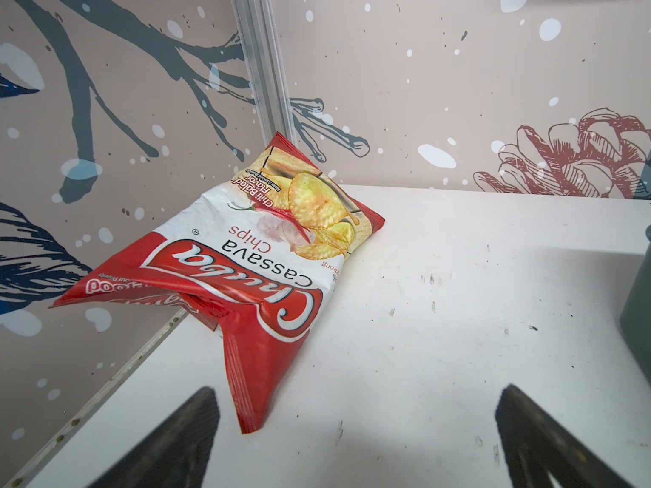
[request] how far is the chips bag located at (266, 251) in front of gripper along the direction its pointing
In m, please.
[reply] approx. 0.171 m
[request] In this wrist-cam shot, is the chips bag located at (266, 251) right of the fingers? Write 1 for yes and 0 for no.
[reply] 0
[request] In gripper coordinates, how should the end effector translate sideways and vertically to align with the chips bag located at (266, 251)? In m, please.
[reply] left: 0.080 m, down: 0.044 m
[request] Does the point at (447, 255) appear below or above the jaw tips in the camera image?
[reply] above
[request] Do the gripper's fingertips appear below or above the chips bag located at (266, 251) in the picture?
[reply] below
